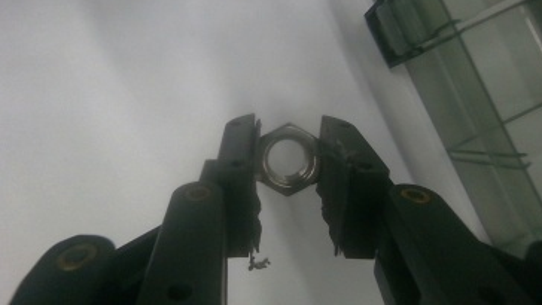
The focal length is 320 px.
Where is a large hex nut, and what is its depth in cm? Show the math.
Pixel: (288, 183)
Opposite edges: (288, 124), (288, 195)
Size in pixels = 195 − 124 = 71 px
Actual size ≈ 2.0 cm
Depth = focal length × actual size / size in pixels = 320 × 2.0 / 71 = 9.0 cm
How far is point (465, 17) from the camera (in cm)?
14.6
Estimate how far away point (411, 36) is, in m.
0.12
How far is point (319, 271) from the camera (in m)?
0.14
